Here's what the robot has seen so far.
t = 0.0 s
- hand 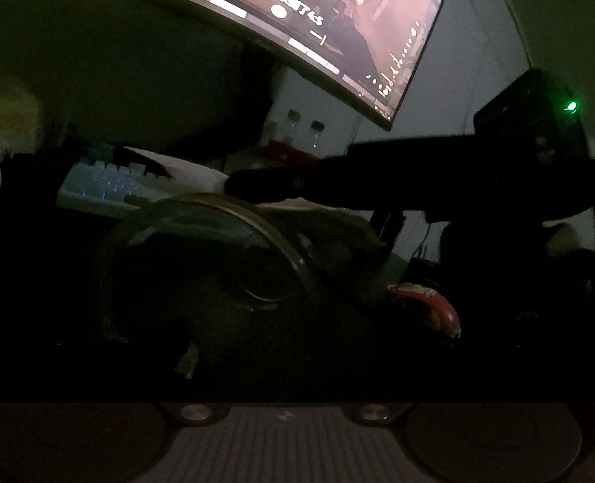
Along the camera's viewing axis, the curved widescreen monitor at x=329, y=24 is 35.0 centimetres out.
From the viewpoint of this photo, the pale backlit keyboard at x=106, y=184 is 29.3 centimetres away.
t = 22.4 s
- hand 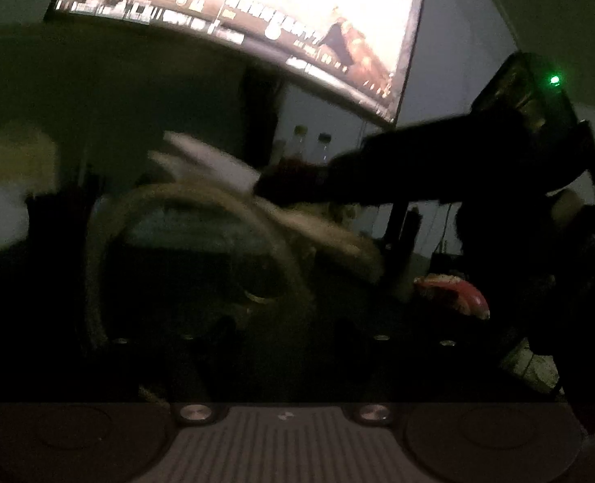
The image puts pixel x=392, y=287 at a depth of 40.2 centimetres.
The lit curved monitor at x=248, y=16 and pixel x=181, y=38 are 9.6 centimetres apart.
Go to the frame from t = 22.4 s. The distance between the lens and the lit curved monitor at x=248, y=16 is 31.6 centimetres.
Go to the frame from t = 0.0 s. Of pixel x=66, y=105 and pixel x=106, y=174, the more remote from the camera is pixel x=66, y=105.
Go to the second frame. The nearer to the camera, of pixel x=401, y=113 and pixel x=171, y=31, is pixel x=171, y=31.
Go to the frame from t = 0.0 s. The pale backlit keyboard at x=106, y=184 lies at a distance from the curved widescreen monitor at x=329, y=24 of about 36.6 centimetres.
